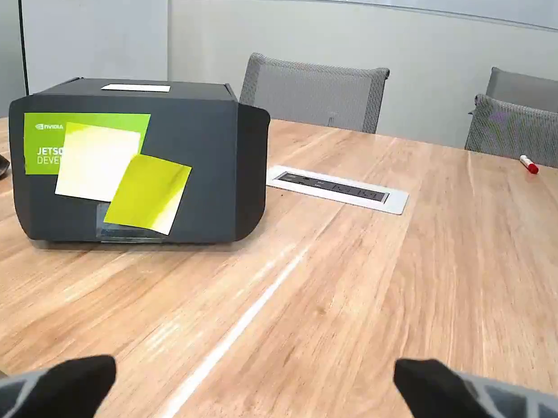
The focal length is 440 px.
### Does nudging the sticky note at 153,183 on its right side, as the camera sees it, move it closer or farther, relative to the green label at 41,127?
closer

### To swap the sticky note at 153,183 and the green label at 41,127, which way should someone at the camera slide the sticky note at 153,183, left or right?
left

